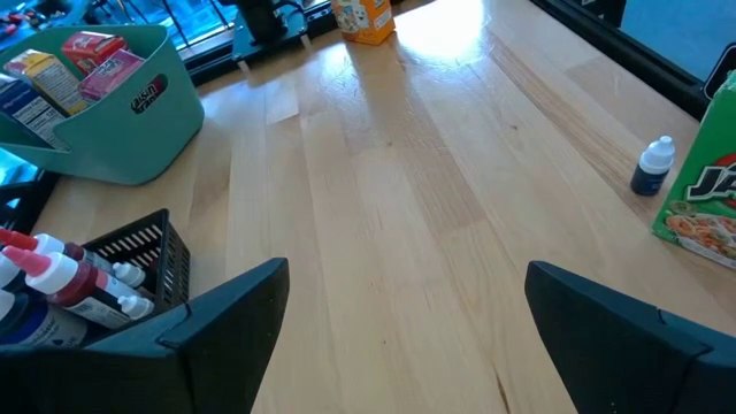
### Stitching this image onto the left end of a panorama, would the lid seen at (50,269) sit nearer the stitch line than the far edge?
no

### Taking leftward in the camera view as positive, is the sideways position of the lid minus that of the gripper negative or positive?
positive

